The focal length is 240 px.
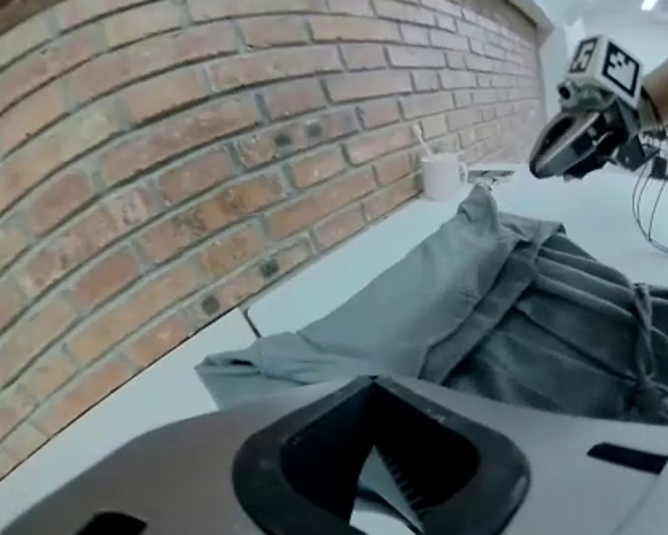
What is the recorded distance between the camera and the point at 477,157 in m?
0.677

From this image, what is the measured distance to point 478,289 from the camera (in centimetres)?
23.0

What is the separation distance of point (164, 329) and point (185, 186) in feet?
0.695

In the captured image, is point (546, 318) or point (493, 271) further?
point (493, 271)

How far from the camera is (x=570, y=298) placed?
0.175 meters

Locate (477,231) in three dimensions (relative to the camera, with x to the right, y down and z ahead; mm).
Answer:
(211, -54, 317)

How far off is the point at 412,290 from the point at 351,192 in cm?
26.0

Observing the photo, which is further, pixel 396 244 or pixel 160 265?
pixel 396 244

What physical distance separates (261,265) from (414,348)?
28.4 cm

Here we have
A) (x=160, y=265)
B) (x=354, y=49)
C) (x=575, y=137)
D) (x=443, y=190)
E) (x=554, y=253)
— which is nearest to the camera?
(x=575, y=137)

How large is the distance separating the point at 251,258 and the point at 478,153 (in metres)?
0.779

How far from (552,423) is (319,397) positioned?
8.0 centimetres

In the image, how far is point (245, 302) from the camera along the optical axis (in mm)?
398

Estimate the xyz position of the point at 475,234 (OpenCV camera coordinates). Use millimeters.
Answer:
(202, -47, 309)

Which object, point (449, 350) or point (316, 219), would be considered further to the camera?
point (316, 219)

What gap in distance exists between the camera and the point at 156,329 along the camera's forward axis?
32.8 cm

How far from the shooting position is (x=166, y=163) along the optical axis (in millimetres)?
282

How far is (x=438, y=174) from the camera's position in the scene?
47.6 centimetres

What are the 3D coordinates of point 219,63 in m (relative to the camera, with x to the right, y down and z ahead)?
(-0.172, -0.284, 0.271)

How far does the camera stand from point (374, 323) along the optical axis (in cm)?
24.3

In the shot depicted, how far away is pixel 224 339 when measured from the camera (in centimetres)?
33.5

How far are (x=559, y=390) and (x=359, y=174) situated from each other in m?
0.446

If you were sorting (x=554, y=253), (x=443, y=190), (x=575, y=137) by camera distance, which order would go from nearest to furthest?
(x=575, y=137), (x=554, y=253), (x=443, y=190)
